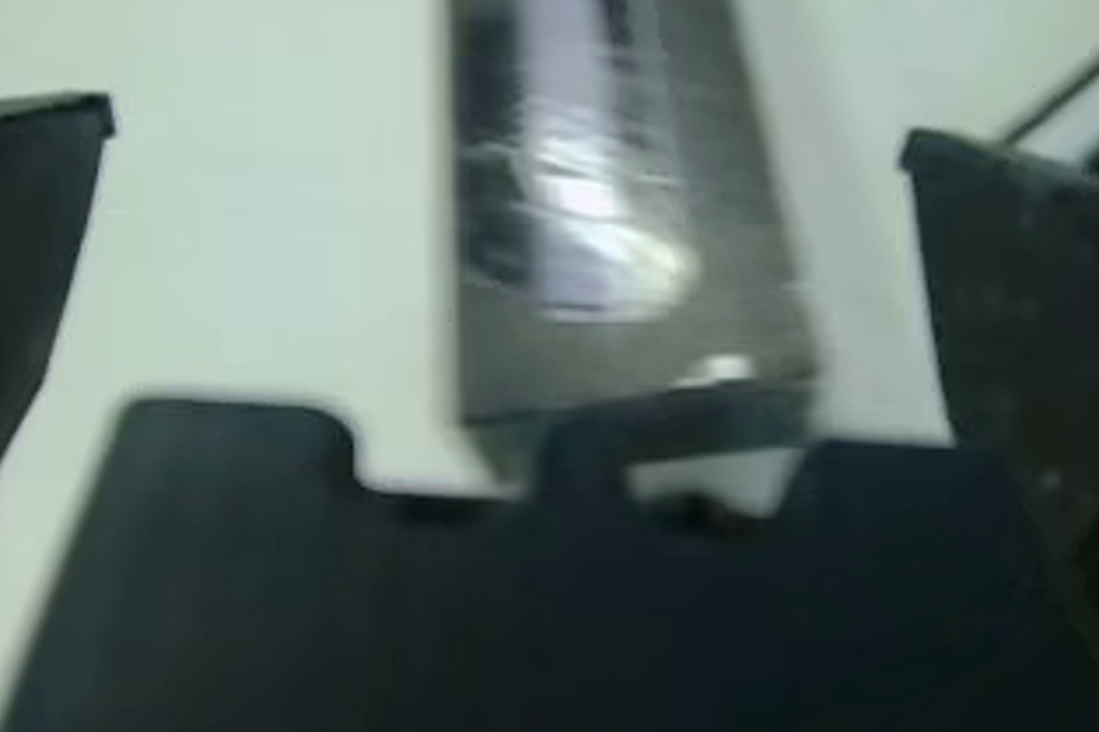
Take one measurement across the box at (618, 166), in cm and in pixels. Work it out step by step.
Physical size: about 4.8 cm
Endpoints: (454, 187), (763, 148)
Size in the image = sqrt((763 - 454)^2 + (187 - 148)^2) = 311 px
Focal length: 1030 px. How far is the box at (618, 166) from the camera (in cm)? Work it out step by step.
Depth = focal length * physical size / size in the image = 1030 * 4.8 / 311 = 15.9 cm
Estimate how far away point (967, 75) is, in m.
0.20
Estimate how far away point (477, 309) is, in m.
0.15
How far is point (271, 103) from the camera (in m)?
0.23
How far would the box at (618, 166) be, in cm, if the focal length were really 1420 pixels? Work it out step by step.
Depth = focal length * physical size / size in the image = 1420 * 4.8 / 311 = 21.9 cm
